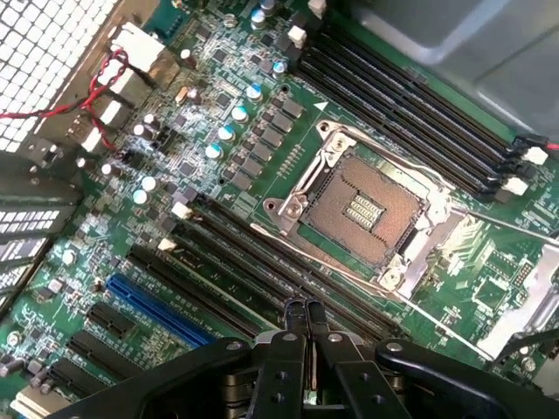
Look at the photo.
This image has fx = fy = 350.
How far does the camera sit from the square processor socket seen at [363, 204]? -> From where the picture was taken, the square processor socket seen at [363, 204] is about 204 mm away.
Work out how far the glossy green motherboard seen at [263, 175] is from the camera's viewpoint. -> The depth of the glossy green motherboard seen at [263, 175] is 203 mm.
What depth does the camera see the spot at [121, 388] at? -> In this image, the depth of the spot at [121, 388] is roughly 80 mm.
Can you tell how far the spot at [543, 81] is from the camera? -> The spot at [543, 81] appears at a camera distance of 161 mm.
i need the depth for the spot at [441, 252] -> Seen from the camera, the spot at [441, 252] lies at a depth of 204 mm.
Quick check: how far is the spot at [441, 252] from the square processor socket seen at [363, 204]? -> A string stretched from the spot at [441, 252] to the square processor socket seen at [363, 204] would measure 55 mm.
